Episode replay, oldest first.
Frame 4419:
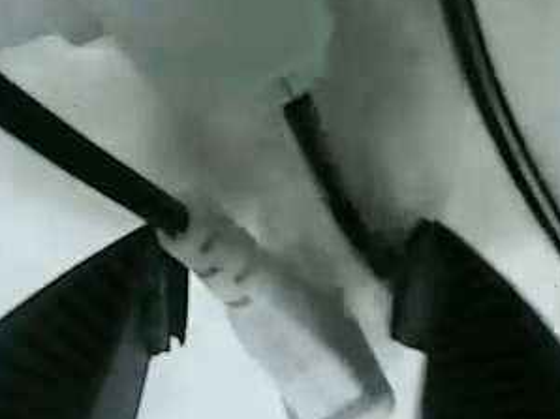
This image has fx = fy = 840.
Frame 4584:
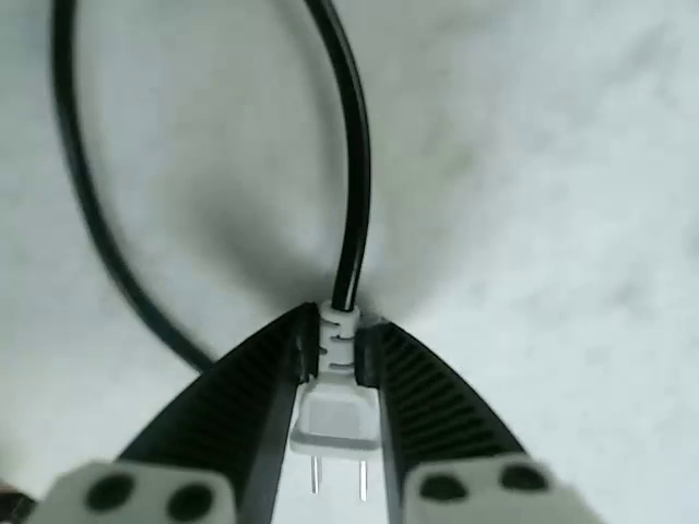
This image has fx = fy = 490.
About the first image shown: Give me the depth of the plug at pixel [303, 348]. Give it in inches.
Roughly 4.9 inches.
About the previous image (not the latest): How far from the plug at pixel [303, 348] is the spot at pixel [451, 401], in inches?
Roughly 1.3 inches.
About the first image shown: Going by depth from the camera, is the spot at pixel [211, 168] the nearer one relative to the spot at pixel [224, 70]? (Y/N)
N.
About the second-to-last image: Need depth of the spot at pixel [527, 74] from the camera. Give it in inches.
Roughly 4.6 inches.
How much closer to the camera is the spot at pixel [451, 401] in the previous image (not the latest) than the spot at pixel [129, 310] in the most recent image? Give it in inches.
1.0 inches.
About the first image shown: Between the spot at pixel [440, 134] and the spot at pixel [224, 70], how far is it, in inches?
Roughly 1.4 inches.
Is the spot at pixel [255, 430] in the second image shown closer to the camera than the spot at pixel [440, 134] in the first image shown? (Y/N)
Y.
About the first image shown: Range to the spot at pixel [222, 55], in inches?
Roughly 3.9 inches.
